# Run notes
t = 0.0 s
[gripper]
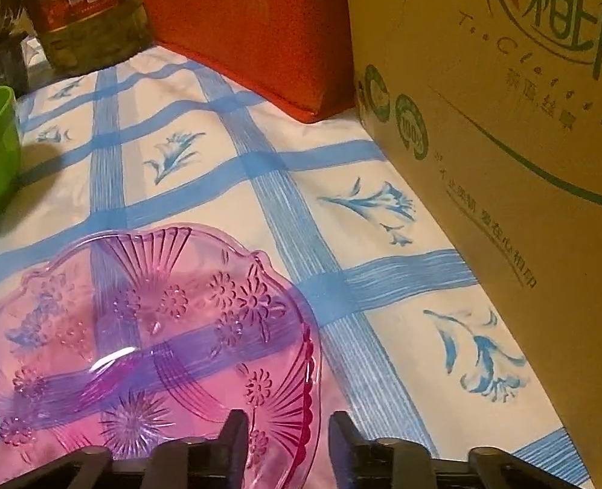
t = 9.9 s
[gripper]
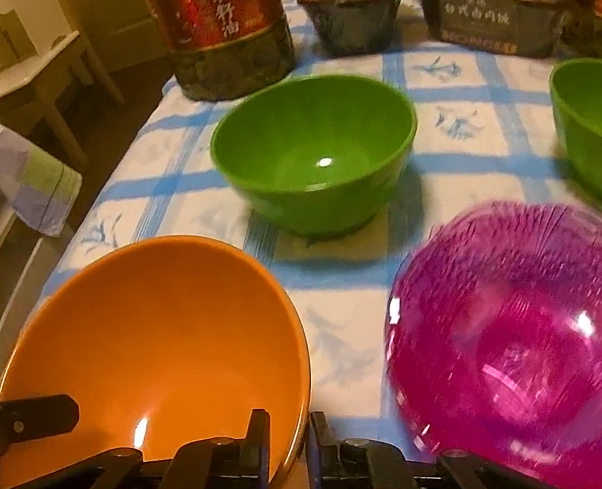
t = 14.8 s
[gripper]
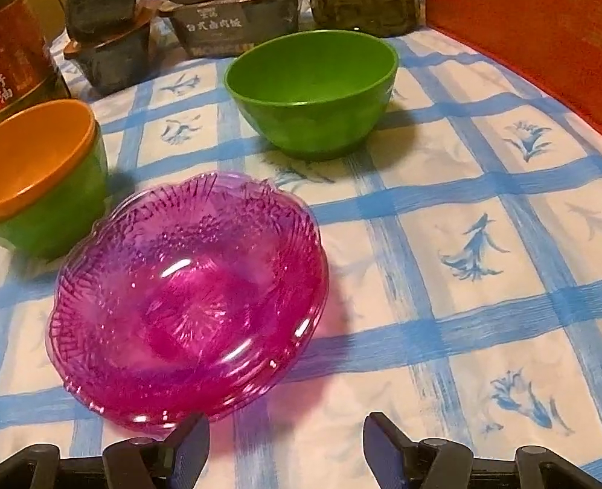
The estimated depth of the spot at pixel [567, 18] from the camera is 14.0 inches.
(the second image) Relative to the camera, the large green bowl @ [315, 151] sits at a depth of 15.2 inches.
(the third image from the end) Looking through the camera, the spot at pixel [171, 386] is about 7.9 inches away.
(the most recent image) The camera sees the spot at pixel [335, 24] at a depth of 22.6 inches.
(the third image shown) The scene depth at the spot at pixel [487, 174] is 13.9 inches.
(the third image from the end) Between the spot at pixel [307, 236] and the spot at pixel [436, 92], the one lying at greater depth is the spot at pixel [307, 236].
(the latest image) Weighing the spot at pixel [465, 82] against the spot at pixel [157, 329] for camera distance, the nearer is the spot at pixel [157, 329].
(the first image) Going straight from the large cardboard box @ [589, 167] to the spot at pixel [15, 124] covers 14.9 inches.
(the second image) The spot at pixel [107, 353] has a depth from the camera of 7.6 inches.
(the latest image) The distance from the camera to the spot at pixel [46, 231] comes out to 13.0 inches.
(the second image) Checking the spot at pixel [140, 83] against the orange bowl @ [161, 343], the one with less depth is the orange bowl @ [161, 343].
